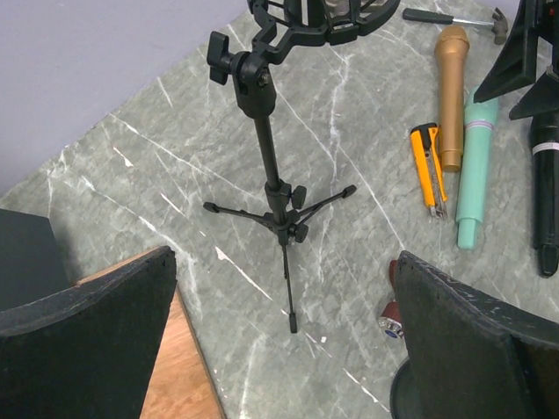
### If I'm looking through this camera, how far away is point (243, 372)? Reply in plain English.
The distance from the camera to point (243, 372) is 43 centimeters.

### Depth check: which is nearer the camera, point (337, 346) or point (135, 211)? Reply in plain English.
Comparing point (337, 346) and point (135, 211), the smaller distance from the camera belongs to point (337, 346).

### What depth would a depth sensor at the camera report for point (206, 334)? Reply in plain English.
The distance between the camera and point (206, 334) comes out to 45 centimeters.

